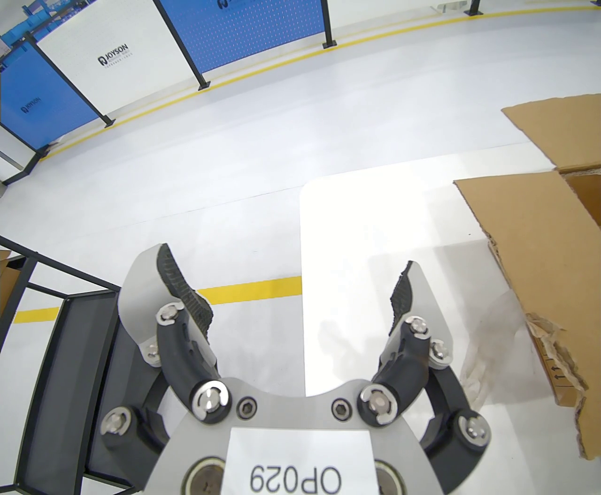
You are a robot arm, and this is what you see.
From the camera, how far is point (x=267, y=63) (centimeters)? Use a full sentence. Measured from the camera, point (x=267, y=63) is 225.3 cm away.
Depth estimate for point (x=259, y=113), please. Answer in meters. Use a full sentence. In this image, the depth of point (x=259, y=113) is roughly 1.834 m.
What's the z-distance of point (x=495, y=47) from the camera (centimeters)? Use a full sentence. From where the picture was taken, point (x=495, y=47) is about 156.6 cm away.
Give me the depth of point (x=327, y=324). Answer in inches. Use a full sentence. In camera coordinates, point (x=327, y=324) has a depth of 13.7 in.
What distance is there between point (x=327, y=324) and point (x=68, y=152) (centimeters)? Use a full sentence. Point (x=327, y=324) and point (x=68, y=152) are 375.1 cm apart.
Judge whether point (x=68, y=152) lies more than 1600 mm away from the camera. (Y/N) Y
